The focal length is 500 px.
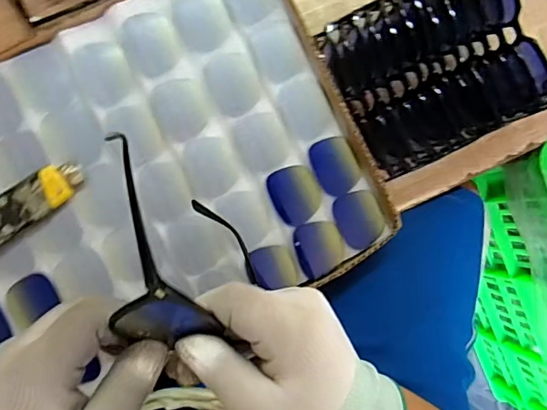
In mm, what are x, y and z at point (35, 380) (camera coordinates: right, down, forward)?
(-112, 82, 224)

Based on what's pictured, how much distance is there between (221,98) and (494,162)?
28.5cm

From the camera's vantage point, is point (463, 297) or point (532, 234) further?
point (532, 234)

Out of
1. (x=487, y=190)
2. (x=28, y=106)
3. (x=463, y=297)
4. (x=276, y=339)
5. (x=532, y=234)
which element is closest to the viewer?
(x=276, y=339)

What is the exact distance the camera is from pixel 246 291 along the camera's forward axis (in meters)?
0.248

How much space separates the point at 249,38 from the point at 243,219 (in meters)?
0.156

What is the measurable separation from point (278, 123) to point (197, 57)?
89mm

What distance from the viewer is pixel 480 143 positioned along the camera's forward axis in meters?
0.514

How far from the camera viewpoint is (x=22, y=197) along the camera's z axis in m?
0.404

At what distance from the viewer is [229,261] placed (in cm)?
43.3

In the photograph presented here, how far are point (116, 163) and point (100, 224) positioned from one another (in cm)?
5.3

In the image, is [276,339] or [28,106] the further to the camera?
[28,106]

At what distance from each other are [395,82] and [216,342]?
12.22 inches

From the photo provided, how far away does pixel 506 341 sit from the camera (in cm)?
77.9

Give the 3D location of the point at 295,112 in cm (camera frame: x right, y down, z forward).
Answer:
(1.9, -7.9, 44.3)

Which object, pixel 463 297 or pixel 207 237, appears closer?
pixel 207 237

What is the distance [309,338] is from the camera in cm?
24.5

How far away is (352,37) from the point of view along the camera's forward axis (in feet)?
1.518

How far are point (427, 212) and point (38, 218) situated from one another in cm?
35.7

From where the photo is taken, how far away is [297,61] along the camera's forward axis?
446mm

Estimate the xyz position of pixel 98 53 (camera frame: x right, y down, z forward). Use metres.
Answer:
(-0.147, -0.125, 0.432)

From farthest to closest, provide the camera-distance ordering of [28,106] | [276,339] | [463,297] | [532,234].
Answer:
1. [532,234]
2. [463,297]
3. [28,106]
4. [276,339]

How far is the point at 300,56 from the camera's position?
0.447 metres
